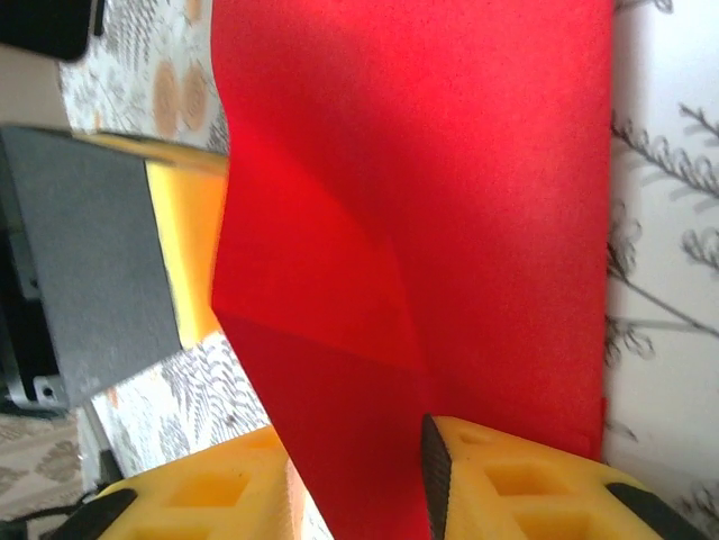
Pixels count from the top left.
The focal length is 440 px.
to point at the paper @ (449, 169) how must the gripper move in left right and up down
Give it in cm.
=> right 1.6 centimetres, up 5.4 centimetres
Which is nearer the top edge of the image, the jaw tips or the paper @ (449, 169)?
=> the paper @ (449, 169)
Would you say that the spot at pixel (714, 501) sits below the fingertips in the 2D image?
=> yes
